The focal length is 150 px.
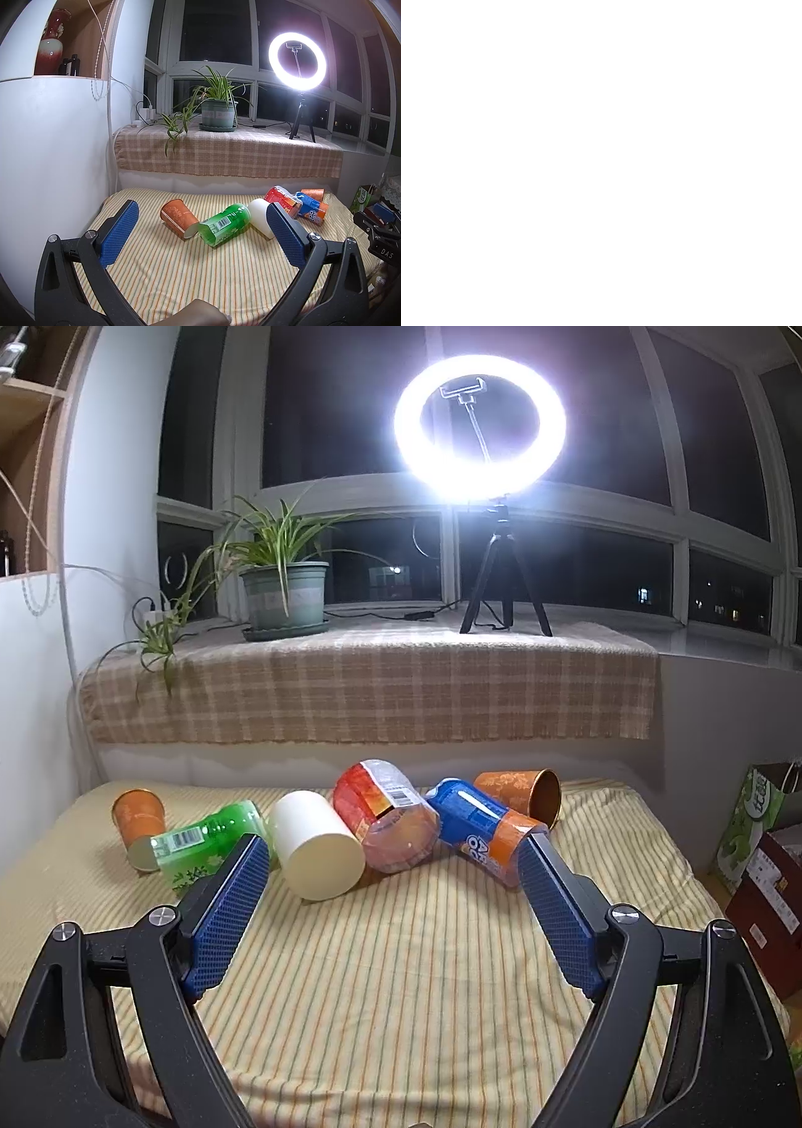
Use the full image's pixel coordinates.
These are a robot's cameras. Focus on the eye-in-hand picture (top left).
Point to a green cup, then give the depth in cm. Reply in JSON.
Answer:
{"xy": [225, 223], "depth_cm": 30.7}

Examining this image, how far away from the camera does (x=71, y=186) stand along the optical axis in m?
0.301

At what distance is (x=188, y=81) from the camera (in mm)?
1139

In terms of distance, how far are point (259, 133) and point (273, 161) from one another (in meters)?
0.139

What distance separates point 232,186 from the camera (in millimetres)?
530

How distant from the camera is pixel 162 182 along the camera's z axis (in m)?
0.538

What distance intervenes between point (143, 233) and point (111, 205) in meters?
0.165

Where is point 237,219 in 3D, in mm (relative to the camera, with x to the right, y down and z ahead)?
(83, 137, 322)

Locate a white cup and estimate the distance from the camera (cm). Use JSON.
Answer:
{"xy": [260, 216], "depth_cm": 32.7}

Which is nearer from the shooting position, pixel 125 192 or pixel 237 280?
pixel 237 280

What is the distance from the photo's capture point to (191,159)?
49.9 cm

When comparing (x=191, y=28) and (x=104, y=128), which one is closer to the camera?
(x=104, y=128)

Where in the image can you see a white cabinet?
(50, 150)

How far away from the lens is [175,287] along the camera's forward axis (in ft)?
0.657

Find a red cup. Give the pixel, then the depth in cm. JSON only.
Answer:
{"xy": [282, 198], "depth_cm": 36.1}

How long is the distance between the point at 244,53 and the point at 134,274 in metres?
1.404

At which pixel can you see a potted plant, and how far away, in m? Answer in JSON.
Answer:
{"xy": [218, 113], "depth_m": 0.541}

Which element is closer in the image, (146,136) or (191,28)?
(146,136)

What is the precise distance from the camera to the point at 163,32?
90.1 cm

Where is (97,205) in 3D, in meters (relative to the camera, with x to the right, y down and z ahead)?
(-0.349, 0.155, 0.418)

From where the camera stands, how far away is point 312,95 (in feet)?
3.519

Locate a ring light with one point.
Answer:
(297, 59)

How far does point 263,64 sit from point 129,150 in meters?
1.179
